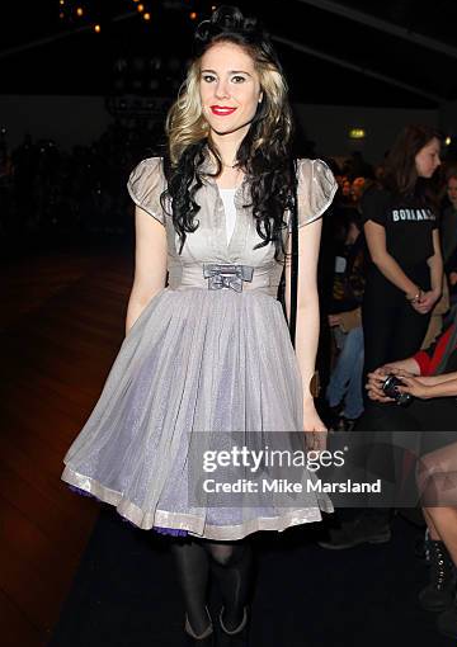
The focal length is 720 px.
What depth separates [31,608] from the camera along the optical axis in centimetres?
224

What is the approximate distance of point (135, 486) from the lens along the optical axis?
172 centimetres

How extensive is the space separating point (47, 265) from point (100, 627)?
7.41 metres

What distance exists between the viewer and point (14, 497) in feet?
9.62

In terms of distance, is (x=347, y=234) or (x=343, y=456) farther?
(x=347, y=234)

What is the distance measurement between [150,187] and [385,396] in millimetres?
1119

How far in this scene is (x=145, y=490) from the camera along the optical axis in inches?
66.9

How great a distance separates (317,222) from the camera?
1.85 metres

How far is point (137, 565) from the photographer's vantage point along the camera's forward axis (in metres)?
2.50

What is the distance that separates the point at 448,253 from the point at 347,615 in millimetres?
3032

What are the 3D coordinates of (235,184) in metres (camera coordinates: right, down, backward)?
(0.02, -0.36, -1.88)

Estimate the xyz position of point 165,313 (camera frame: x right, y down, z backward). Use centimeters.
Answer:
(-16, -2, -184)

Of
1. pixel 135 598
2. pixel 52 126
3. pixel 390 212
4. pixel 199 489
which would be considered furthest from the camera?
pixel 52 126

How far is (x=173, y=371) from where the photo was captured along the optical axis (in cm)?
178

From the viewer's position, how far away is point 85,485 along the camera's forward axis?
1828mm

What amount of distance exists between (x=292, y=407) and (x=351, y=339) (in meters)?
2.04

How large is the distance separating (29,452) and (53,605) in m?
1.22

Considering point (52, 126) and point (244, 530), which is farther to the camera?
point (52, 126)

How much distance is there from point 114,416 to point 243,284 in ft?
1.54

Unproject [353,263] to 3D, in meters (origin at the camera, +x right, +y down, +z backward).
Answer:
(0.66, -0.32, -3.84)

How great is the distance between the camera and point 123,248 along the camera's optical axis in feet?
37.6

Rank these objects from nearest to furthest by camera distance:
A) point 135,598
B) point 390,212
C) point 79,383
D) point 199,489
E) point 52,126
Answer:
1. point 199,489
2. point 135,598
3. point 390,212
4. point 79,383
5. point 52,126

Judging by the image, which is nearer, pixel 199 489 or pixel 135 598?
pixel 199 489
